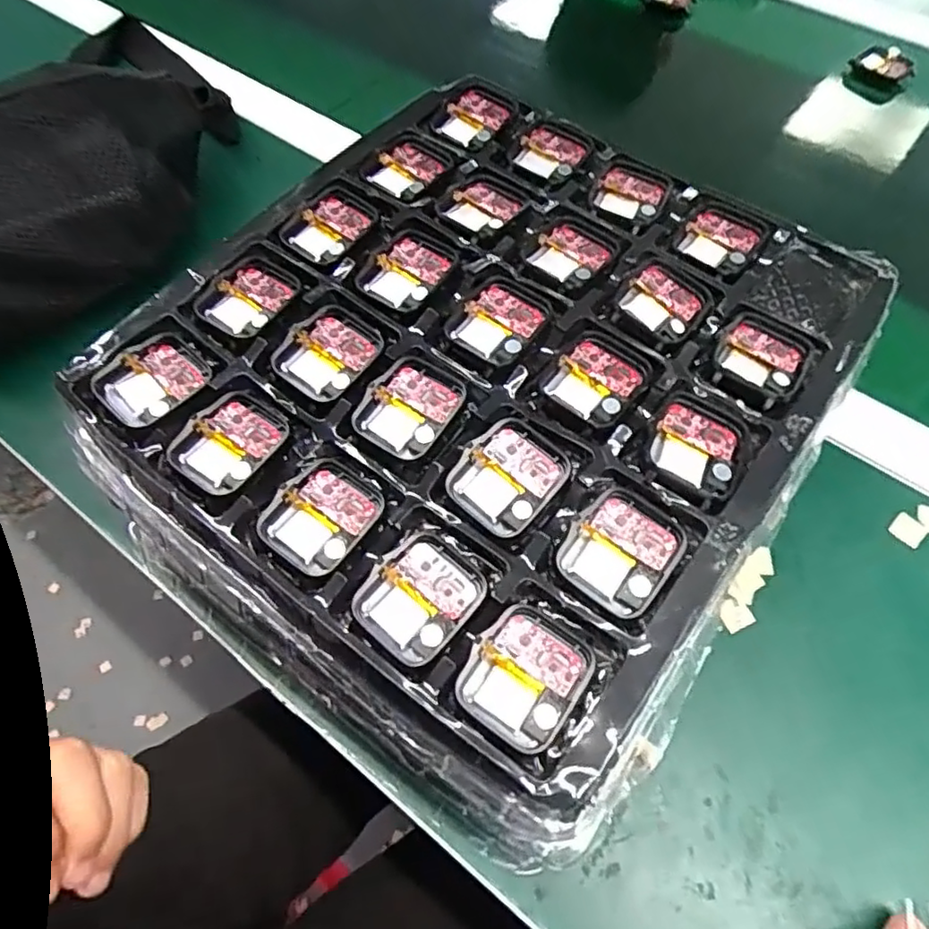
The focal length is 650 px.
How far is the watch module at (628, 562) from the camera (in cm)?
23.9
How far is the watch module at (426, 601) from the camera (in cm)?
23.5
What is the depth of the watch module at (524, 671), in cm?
22.1
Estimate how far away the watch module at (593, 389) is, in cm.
27.2
